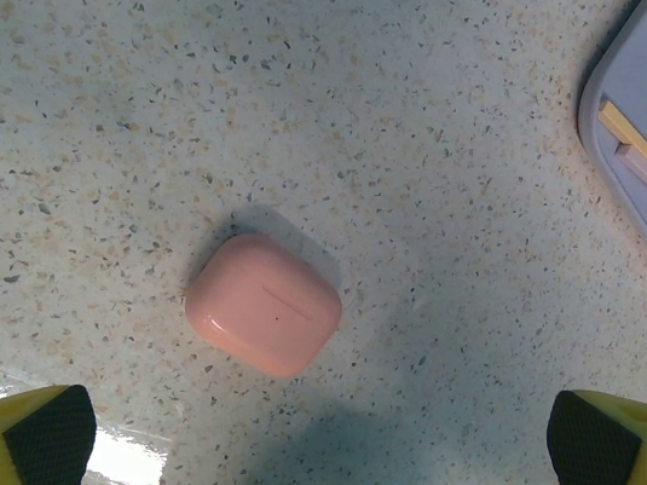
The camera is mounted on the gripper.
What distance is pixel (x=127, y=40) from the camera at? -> 15.1 cm
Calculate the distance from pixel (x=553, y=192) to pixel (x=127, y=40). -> 21.9 cm
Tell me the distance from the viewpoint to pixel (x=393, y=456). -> 25.2 cm
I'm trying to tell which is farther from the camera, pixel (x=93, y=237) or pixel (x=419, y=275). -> pixel (x=419, y=275)
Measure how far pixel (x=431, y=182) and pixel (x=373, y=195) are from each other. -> 3.2 cm
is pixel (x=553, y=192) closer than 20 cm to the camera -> no
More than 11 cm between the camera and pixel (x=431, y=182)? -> yes
